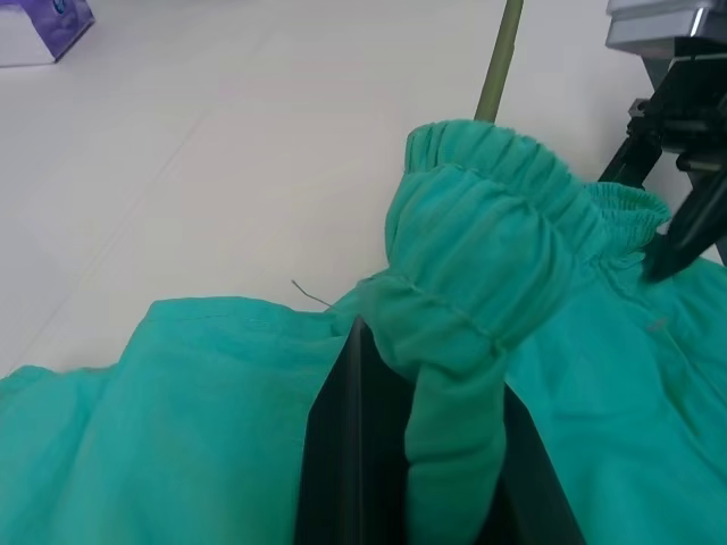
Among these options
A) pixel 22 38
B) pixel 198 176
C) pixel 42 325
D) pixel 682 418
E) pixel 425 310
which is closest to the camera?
pixel 425 310

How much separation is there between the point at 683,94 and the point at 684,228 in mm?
62

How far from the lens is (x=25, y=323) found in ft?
0.84

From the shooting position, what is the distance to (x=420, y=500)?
5.7 cm

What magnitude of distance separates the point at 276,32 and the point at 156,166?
0.761 feet

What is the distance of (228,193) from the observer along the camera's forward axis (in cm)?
31.6

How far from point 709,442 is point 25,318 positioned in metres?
0.34

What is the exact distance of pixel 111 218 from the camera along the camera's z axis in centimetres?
30.7

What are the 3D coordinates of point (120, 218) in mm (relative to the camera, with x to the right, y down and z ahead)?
(-166, -39, 307)

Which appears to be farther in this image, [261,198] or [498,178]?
[261,198]

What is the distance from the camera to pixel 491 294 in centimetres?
5.8

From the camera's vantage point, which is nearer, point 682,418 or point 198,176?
point 682,418

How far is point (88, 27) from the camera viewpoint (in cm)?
49.9

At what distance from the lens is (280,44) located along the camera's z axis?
1.503ft

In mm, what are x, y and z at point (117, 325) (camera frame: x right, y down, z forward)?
(-139, 29, 253)

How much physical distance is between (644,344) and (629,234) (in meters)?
0.05

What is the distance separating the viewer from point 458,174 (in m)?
0.06

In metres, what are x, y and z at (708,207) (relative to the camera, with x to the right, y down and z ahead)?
(0.143, -0.028, 0.184)

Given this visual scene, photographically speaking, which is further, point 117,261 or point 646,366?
point 117,261

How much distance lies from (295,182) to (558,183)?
0.888 ft

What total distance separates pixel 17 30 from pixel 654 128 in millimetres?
532

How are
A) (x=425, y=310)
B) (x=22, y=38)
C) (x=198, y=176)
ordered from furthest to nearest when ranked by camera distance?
(x=22, y=38)
(x=198, y=176)
(x=425, y=310)

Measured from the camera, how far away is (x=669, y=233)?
19.2 cm
